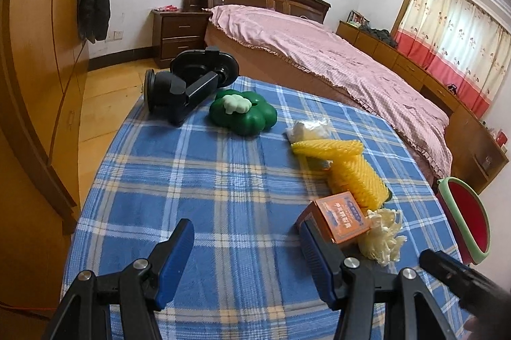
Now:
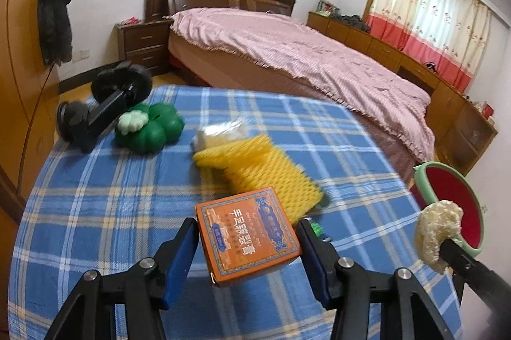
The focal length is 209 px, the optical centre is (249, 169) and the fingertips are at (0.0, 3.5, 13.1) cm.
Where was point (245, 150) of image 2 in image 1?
[349, 149]
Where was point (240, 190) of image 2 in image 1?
[342, 178]
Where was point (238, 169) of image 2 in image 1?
[342, 162]
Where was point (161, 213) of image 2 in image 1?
[274, 190]
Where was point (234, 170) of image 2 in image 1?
[339, 162]
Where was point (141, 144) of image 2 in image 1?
[246, 125]
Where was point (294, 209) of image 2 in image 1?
[378, 198]
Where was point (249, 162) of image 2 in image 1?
[349, 158]
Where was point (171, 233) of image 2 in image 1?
[288, 207]
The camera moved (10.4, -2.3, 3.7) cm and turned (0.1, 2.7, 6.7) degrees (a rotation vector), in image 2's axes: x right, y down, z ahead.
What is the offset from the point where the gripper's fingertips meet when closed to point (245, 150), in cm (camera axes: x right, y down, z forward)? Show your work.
Same point in image 1: (349, 149)
Lens distortion: too large to triangulate
Estimated depth: about 18.7 cm
Right of the camera = (x - centre x) * depth / focal length = (245 - 249) * 18.7 / 209 = -0.4 cm
Down from the camera = (y - centre y) * depth / focal length = (150 - 169) * 18.7 / 209 = -1.7 cm
Offset = (right, down, depth) - fingertips = (-0.4, -1.7, 18.7) - (0.0, 3.5, 13.1) = (-0.4, -5.2, 5.6) cm
Between the fingers? no
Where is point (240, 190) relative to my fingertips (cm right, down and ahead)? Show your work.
Same point in image 1: (342, 178)
Lens distortion: too large to triangulate
Estimated depth: about 18.4 cm
Right of the camera = (x - centre x) * depth / focal length = (240 - 249) * 18.4 / 209 = -0.8 cm
Down from the camera = (y - centre y) * depth / focal length = (190 - 169) * 18.4 / 209 = 1.8 cm
Offset = (right, down, depth) - fingertips = (-0.8, 1.8, 18.4) - (0.0, 3.5, 13.1) = (-0.8, -1.7, 5.3) cm
Between the fingers? no
